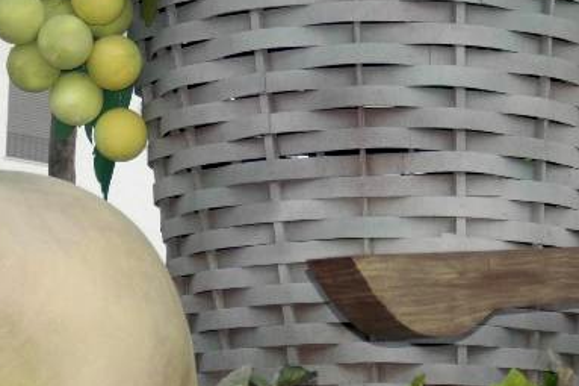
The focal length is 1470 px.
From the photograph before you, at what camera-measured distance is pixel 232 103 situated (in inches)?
39.1

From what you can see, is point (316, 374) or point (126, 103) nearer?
point (316, 374)

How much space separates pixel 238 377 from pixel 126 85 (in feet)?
0.89

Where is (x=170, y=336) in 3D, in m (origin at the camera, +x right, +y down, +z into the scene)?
(-0.07, 0.08, 0.82)

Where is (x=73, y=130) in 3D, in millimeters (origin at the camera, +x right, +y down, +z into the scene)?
(-166, -48, 1124)

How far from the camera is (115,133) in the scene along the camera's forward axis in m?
1.07

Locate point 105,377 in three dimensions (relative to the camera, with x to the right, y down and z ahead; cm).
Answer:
(-10, 10, 77)

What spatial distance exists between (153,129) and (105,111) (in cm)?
4

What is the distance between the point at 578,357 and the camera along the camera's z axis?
1.04 metres

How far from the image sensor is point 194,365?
86cm

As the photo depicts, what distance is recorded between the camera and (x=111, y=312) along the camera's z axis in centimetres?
78

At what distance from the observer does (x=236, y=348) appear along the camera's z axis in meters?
1.00

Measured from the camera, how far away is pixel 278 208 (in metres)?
0.97

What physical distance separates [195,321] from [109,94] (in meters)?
0.18

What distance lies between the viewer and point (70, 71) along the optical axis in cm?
107

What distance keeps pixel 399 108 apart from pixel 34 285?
315 mm

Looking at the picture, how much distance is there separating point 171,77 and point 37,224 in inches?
10.7

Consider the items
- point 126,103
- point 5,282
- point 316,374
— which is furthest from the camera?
point 126,103

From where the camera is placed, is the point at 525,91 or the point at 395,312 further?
the point at 525,91

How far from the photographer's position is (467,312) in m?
0.79

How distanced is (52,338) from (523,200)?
1.21ft

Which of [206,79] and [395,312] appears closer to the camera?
[395,312]

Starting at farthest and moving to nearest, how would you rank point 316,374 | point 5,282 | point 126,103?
point 126,103 → point 316,374 → point 5,282
